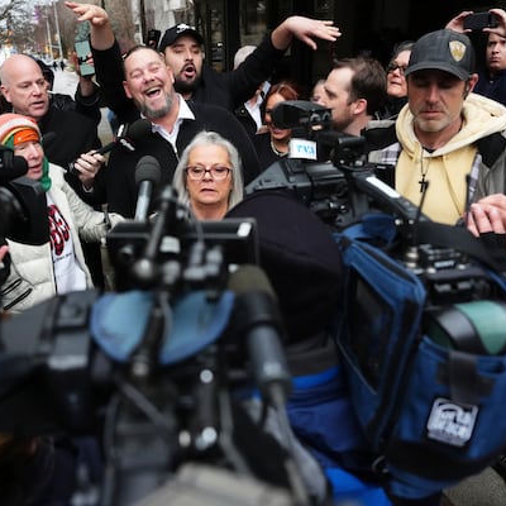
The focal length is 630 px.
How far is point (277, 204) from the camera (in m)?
1.025
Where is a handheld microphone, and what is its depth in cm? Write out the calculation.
Location: (261, 332)
Edge pixels: (244, 266), (278, 404)
Apparent span = sqrt((278 - 244)^2 + (404 - 266)^2) = 142 px
Physical span ≈ 15.4 cm
Distance = focal length * physical span / apparent span = 630 * 15.4 / 142 = 68.3 cm
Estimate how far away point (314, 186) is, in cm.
121.0
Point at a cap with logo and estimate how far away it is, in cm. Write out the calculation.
Location: (443, 53)
Edge pixels: (410, 53), (473, 55)
Apparent span = sqrt((473 - 410)^2 + (55 - 53)^2) = 63 px
Physical span ≈ 16.1 cm
Distance = focal length * physical span / apparent span = 630 * 16.1 / 63 = 161.0 cm
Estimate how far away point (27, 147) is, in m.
1.810
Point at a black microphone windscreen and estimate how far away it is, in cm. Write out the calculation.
Location: (251, 281)
Edge pixels: (230, 276), (275, 291)
Apparent span = sqrt((275 - 230)^2 + (291 - 276)^2) = 47 px
Physical span ≈ 5.7 cm
Distance = focal length * physical span / apparent span = 630 * 5.7 / 47 = 76.4 cm
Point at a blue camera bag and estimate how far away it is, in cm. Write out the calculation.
Location: (431, 357)
Edge pixels: (391, 218), (457, 481)
Apparent span = sqrt((457 - 391)^2 + (481 - 218)^2) = 271 px
Physical span ≈ 37.0 cm
Distance = focal length * physical span / apparent span = 630 * 37.0 / 271 = 86.0 cm
